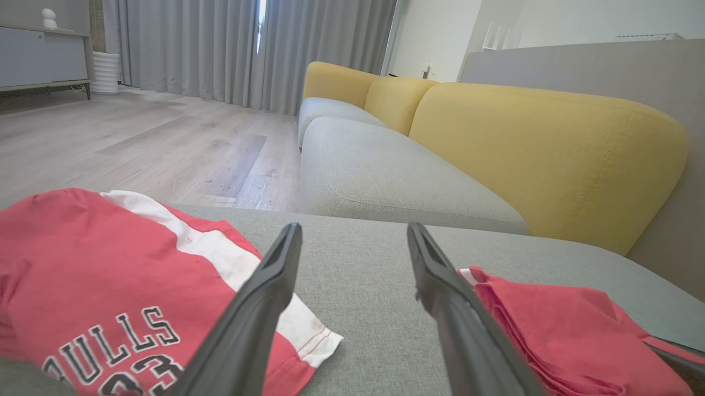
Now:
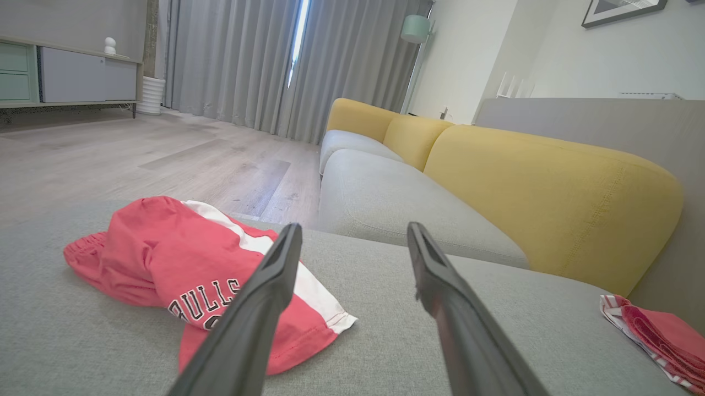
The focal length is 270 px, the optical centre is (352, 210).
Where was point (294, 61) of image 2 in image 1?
[261, 24]
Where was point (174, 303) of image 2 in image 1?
[49, 363]
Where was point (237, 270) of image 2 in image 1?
[157, 292]
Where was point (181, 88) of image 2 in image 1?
[139, 62]
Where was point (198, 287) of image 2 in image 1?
[92, 329]
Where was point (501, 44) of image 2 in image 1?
out of view
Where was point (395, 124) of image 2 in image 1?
[376, 86]
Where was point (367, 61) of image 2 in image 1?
[341, 19]
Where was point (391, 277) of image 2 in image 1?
[384, 266]
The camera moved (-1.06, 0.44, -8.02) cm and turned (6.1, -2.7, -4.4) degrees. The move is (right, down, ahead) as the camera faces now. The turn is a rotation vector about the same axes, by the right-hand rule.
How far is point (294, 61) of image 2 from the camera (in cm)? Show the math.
In image 1: (261, 24)
Lens distortion: small
With the camera's turn undone = (261, 24) rotated by (-6.1, 2.7, 4.4) degrees = (293, 60)
Shift in x = 293 - 294 = -1 px, too small to triangulate
Estimated depth ≈ 327.7 cm
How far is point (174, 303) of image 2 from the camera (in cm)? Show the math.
In image 1: (49, 363)
Lens distortion: too large to triangulate
Estimated depth ≈ 19.5 cm
